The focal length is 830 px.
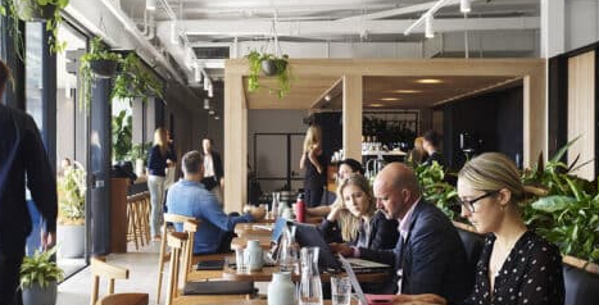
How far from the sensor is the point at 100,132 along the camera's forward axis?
37.5 feet

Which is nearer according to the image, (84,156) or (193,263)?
(193,263)

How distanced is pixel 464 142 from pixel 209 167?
477cm

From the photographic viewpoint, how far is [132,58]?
9559mm

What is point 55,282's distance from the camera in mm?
7045

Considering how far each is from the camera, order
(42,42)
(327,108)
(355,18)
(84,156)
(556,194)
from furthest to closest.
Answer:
(327,108)
(355,18)
(84,156)
(42,42)
(556,194)

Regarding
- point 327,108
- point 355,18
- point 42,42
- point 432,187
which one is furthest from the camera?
point 327,108

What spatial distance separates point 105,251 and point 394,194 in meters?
7.97

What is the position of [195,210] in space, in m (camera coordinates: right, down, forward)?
(-0.83, 0.46, 6.59)

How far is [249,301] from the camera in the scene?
3332 mm

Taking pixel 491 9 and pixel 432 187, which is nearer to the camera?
pixel 432 187

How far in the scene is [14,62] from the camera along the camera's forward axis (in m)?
6.67

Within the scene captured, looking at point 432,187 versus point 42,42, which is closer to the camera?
point 432,187

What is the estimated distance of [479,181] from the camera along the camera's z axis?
3.00 metres

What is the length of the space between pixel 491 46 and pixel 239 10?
4429 mm

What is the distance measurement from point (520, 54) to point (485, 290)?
38.9 feet

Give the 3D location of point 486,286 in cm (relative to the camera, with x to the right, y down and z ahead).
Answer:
(70, 50, 314)

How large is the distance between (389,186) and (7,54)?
3.77 metres

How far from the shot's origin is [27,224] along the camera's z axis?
163 inches

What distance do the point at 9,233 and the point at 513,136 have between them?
1286cm

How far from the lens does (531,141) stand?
432 inches

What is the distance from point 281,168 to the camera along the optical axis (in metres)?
27.7

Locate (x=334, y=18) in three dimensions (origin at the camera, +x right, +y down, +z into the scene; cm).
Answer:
(62, -241, 1484)
